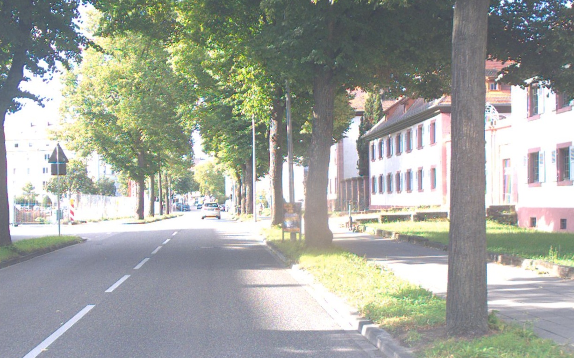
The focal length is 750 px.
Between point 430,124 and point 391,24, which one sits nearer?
point 391,24

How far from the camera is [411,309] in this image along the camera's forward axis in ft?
30.2

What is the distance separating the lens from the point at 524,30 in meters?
18.2

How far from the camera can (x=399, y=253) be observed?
18.8 metres

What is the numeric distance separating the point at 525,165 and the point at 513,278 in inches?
991

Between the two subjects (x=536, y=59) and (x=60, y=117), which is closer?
(x=536, y=59)

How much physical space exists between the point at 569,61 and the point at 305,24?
5.67 metres

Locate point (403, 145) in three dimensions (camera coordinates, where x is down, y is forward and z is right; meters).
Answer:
(-2.51, 60.28, 9.15)

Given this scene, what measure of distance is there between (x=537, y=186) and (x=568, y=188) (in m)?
3.00

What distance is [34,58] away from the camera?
20.9 meters

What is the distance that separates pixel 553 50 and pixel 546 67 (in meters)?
0.70

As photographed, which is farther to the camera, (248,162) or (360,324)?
(248,162)

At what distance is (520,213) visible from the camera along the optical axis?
122 ft

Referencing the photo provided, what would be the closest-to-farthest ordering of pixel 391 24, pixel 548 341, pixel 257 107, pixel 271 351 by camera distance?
pixel 548 341 < pixel 271 351 < pixel 391 24 < pixel 257 107

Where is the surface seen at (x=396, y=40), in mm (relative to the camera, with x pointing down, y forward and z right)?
(-3093, 17965, 2552)

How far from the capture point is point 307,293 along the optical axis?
486 inches

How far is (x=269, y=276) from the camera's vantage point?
1499 centimetres

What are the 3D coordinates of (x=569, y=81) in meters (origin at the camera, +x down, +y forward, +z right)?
(-1.96, 16.46, 5.93)

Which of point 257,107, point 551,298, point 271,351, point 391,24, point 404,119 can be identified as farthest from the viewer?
point 404,119

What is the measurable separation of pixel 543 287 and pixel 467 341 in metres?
5.37

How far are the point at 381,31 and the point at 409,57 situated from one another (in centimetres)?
278

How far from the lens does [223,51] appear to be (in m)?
31.4

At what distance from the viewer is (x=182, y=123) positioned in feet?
215
